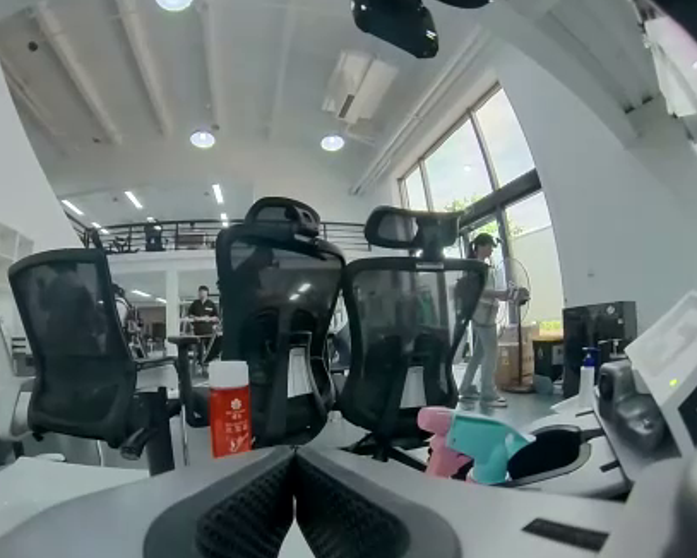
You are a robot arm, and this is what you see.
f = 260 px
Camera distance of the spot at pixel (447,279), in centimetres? Approximately 86.4cm
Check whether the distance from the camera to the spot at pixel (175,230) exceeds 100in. Yes
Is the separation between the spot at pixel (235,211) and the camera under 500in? Yes
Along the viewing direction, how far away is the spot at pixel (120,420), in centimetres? Approximately 47.7cm
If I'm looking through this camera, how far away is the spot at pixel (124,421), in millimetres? Approximately 481mm
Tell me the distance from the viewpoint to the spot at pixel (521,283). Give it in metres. Approximately 3.465m
